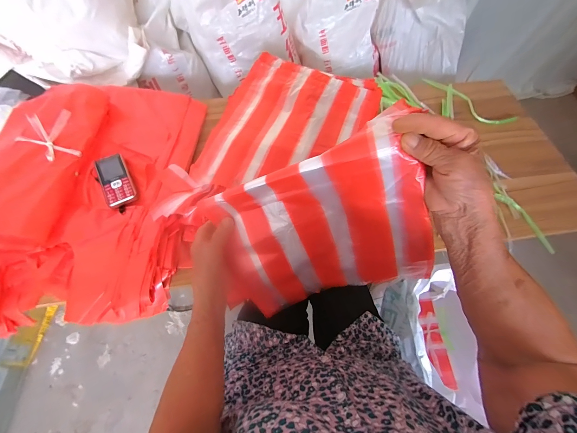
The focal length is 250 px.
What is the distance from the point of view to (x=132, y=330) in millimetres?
787

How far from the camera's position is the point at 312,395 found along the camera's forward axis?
317 millimetres

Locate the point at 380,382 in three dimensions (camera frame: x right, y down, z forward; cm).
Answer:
(12.4, 22.5, 33.6)

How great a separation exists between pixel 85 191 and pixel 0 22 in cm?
42.1

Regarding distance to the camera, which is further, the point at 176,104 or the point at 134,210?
the point at 176,104

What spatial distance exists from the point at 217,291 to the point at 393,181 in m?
0.275

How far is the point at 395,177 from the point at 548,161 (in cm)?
59.9

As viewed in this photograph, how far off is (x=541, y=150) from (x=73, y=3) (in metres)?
1.131

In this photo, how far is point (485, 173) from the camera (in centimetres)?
23.9

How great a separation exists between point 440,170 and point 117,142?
0.622 meters

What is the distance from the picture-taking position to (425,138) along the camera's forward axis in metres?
0.246

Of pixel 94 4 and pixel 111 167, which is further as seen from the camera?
pixel 94 4

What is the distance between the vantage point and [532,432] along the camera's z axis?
222mm

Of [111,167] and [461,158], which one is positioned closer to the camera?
[461,158]

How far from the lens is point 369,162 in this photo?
0.269 metres

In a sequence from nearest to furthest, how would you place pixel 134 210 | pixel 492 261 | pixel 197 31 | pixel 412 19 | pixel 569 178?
pixel 492 261 → pixel 134 210 → pixel 569 178 → pixel 197 31 → pixel 412 19

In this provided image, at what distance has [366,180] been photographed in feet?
0.961

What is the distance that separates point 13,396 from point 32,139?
2.451 feet

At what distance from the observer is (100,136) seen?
1.789ft

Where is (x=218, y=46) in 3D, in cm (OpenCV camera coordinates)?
(-19.9, -48.5, 70.6)

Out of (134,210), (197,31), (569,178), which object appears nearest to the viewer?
(134,210)

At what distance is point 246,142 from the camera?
513 millimetres

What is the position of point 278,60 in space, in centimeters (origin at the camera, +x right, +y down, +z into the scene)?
(-2.3, -37.0, 58.9)
